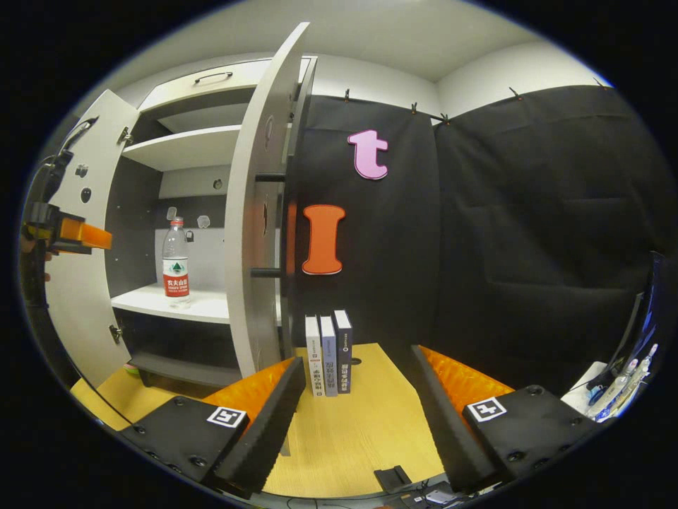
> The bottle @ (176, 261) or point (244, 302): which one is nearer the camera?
Point (244, 302)
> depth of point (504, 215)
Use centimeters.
68.3 centimeters
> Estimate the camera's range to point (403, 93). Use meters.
1.150 meters
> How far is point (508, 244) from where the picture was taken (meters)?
0.677 meters
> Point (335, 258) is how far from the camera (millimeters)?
827 millimeters
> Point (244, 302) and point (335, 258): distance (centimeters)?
66.7 centimeters
